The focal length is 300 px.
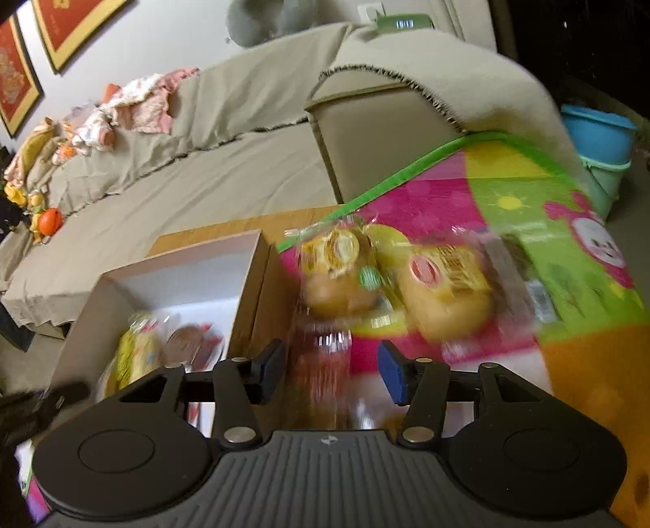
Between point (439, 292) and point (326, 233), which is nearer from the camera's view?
point (439, 292)

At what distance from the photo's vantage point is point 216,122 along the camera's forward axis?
0.83 m

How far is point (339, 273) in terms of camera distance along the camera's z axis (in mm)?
199

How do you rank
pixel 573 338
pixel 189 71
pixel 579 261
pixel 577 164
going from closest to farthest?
pixel 573 338, pixel 579 261, pixel 577 164, pixel 189 71

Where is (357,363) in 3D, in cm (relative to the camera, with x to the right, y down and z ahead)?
(1.8, 5.6, 18.5)

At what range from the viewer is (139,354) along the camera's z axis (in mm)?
205

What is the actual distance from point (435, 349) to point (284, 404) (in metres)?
0.10

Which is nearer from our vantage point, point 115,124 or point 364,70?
point 364,70

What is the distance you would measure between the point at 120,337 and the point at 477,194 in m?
0.38

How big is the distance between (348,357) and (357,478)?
5.58 inches

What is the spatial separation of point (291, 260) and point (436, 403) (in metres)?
0.21

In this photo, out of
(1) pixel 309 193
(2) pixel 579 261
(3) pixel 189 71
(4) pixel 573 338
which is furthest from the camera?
(3) pixel 189 71

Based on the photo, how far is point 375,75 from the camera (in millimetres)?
243

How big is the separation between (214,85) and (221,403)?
97.7 centimetres

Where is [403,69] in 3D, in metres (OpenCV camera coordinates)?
(0.069, -0.191, 0.231)

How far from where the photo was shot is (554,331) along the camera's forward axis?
0.15 meters

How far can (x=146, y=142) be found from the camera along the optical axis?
2.920ft

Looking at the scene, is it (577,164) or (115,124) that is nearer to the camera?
(577,164)

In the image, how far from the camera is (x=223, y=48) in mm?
773

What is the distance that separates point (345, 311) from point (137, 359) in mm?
170

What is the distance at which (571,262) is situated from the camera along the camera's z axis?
0.593 feet

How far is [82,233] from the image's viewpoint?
0.80 m

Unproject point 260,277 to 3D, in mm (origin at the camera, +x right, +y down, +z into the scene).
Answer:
(-42, 2, 182)
